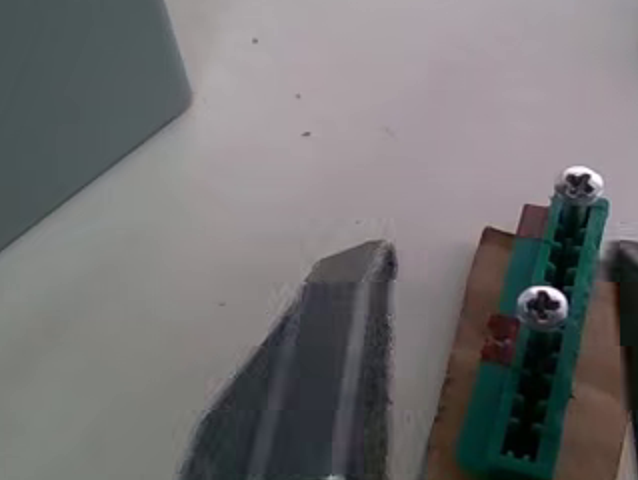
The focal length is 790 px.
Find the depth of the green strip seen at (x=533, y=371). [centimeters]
I'd estimate 9.5 cm.
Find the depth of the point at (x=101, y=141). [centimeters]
I'd estimate 14.3 cm.
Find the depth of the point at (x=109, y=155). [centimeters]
I'd estimate 14.6 cm.
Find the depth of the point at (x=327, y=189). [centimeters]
I'd estimate 14.1 cm.
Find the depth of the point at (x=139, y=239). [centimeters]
I'd estimate 14.1 cm.
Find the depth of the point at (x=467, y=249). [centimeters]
I'd estimate 13.0 cm.
